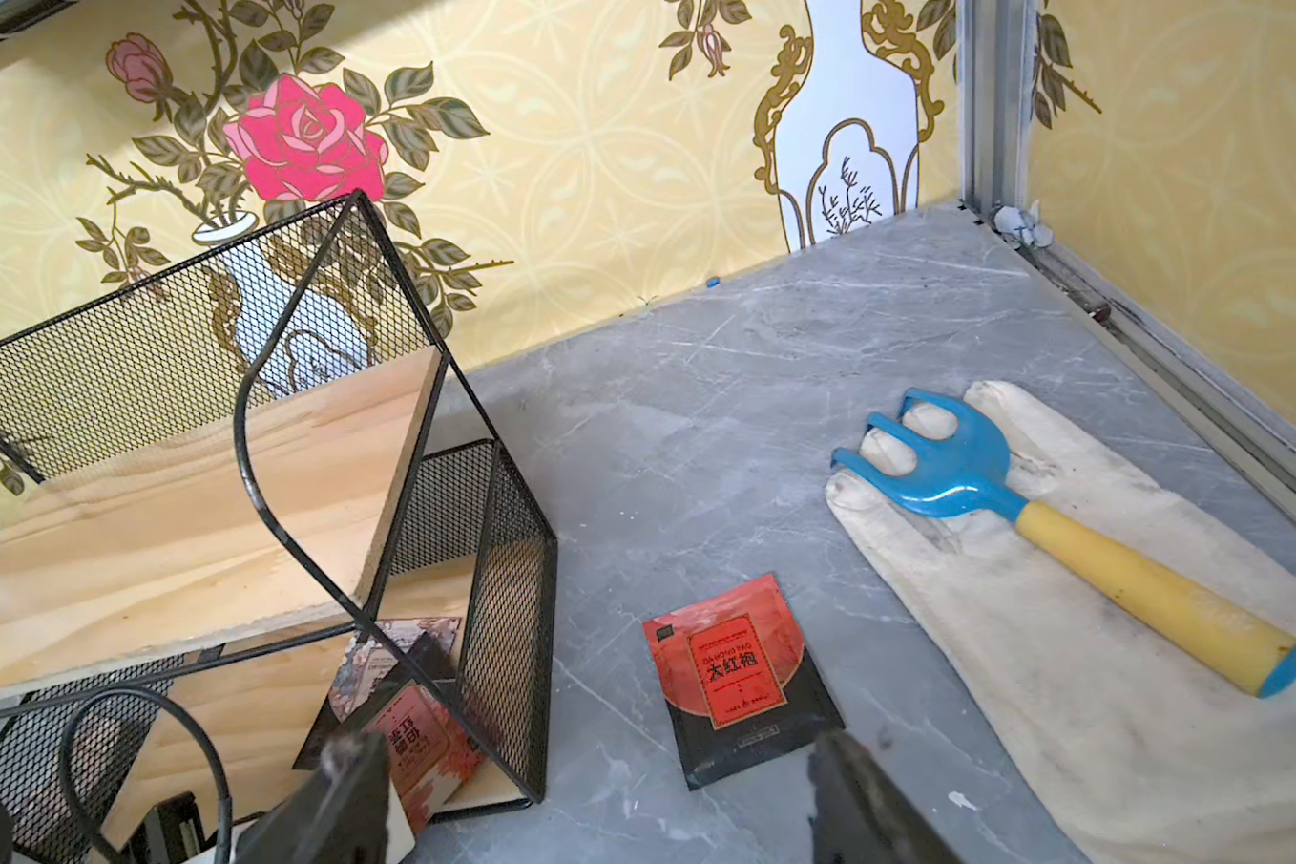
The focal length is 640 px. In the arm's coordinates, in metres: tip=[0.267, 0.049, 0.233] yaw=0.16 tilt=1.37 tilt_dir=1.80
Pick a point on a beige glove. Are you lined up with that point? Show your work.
Beige glove: at (1237, 809)
Spot straight below the gripper: below the image
Gap right in the image ≈ 0.168 m
Gap up in the image ≈ 0.056 m
Image right, in the arm's axes = (cos(yaw), sin(yaw)) = (cos(0.16), sin(0.16)) = (0.987, 0.159)
Image up, in the arm's axes = (-sin(yaw), cos(yaw)) = (-0.159, 0.987)
Move = gap right * image right + gap up * image up = 0.168 * (0.987, 0.159) + 0.056 * (-0.159, 0.987) = (0.157, 0.082) m
Goal = tip + move = (0.267, 0.049) + (0.157, 0.082) = (0.424, 0.131) m
Length of the move = sqrt(0.157^2 + 0.082^2) = 0.177 m
Lined up (within 0.02 m)? 0.177 >= 0.02, so no
